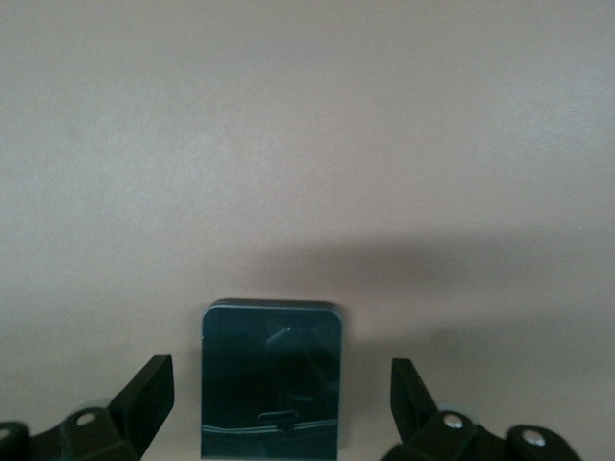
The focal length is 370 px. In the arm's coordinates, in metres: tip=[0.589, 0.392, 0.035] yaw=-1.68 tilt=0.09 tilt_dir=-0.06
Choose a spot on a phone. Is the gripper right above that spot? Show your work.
Phone: pixel (272, 351)
Going straight down, the gripper lands at: (288, 346)
Offset right in the picture ~ -0.009 m
Offset up in the picture ~ -0.002 m
Picture right, in the arm's axes = (cos(yaw), sin(yaw)) = (cos(-1.68), sin(-1.68)) = (-0.109, -0.994)
Picture up, in the arm's axes = (-sin(yaw), cos(yaw)) = (0.994, -0.109)
Move = offset right * picture right + offset up * picture up = -0.009 * (-0.109, -0.994) + (-0.002) * (0.994, -0.109) = (-0.001, 0.009) m
New position = tip + move = (0.589, 0.392) + (-0.001, 0.009) = (0.588, 0.401) m
Distance to move = sqrt((-0.001)**2 + 0.009**2) = 0.009 m
Lined up (within 0.02 m)? 0.009 < 0.02, so yes
